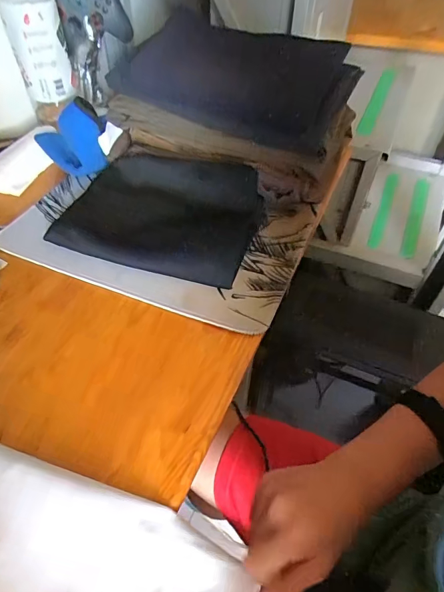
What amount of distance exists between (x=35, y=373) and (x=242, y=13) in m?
0.691

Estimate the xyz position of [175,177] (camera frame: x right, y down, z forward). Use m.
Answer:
(-0.071, -0.177, 0.587)

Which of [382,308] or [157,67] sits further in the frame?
[382,308]

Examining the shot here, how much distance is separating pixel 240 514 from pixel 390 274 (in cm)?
74.4

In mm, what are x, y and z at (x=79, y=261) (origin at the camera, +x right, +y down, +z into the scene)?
(-197, -46, 529)

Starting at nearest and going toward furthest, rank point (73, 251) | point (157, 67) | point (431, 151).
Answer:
point (73, 251) < point (157, 67) < point (431, 151)

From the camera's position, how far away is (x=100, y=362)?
1.423ft

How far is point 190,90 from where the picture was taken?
33.69 inches

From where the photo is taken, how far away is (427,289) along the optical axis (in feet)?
3.330

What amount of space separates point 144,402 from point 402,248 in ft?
4.581

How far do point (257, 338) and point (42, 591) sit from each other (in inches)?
11.87

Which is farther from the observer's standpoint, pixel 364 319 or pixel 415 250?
pixel 415 250

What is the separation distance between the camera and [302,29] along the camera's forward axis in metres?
0.864

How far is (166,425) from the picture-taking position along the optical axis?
1.265 feet

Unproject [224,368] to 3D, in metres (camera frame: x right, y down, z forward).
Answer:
(0.002, 0.082, 0.430)

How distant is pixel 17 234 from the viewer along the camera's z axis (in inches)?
22.09

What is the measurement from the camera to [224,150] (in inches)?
24.72

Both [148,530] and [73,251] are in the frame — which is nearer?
[148,530]

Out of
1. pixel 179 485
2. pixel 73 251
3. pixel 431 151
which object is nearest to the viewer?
pixel 179 485

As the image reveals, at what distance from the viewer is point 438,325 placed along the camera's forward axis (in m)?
1.061

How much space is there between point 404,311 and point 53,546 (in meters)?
0.980

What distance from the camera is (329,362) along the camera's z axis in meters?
1.155

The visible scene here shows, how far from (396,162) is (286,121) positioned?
0.666 metres
